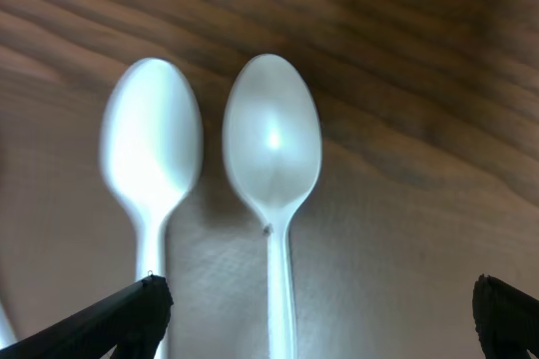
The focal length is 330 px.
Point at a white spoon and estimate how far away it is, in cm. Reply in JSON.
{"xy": [152, 126], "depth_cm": 12.7}
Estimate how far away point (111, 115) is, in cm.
13.0
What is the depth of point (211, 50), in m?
0.128
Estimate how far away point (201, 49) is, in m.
0.128
